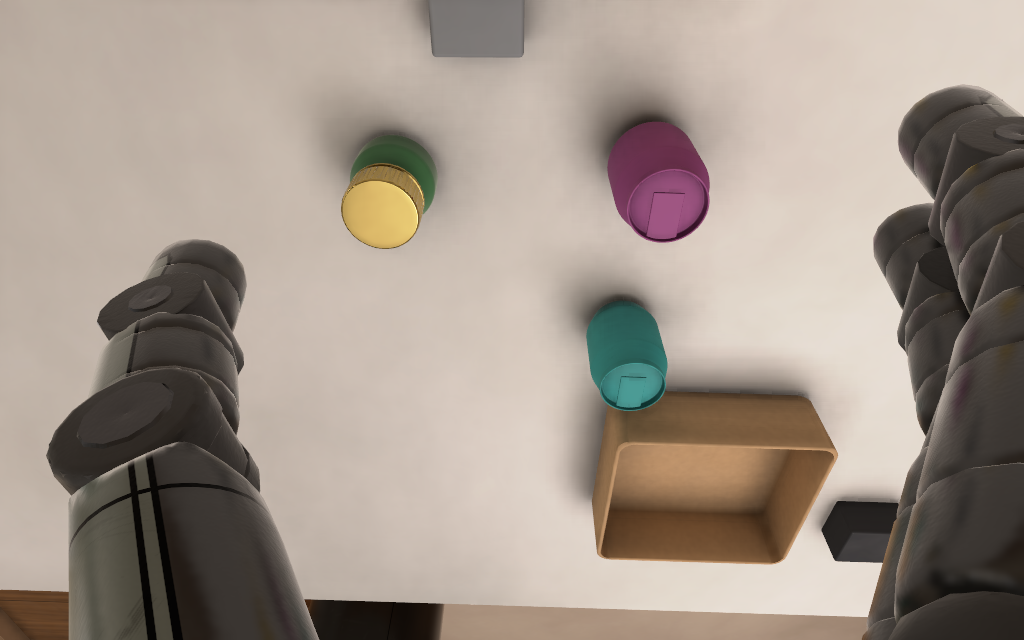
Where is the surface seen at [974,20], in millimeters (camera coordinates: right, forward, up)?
(211, 281, 137)

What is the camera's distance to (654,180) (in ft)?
0.887

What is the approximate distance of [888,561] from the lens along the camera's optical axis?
0.235 feet

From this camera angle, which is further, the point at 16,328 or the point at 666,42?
the point at 16,328

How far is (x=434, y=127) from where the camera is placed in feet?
1.036

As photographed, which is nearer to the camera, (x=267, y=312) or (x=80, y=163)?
(x=80, y=163)

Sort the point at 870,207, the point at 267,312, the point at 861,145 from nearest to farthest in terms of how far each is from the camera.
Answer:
the point at 861,145 < the point at 870,207 < the point at 267,312

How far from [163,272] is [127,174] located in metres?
0.268

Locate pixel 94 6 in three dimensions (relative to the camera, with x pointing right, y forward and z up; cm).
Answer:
(-19.3, 28.5, 14.5)

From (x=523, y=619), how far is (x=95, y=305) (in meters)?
1.990

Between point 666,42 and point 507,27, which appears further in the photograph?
point 666,42

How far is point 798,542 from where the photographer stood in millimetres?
527

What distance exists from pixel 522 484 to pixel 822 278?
264mm

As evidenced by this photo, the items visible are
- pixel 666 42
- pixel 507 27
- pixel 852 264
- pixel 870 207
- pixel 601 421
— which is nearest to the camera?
pixel 507 27

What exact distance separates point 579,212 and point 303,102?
0.507ft

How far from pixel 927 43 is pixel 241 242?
36.9cm

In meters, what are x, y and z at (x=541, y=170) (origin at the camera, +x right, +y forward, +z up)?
(0.016, 0.329, 0.080)

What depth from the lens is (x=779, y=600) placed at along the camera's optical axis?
583 mm

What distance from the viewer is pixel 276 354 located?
410mm

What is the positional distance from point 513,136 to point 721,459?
0.290 metres

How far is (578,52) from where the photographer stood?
293mm

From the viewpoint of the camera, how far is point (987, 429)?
2.01 inches

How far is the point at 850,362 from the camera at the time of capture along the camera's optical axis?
0.405m
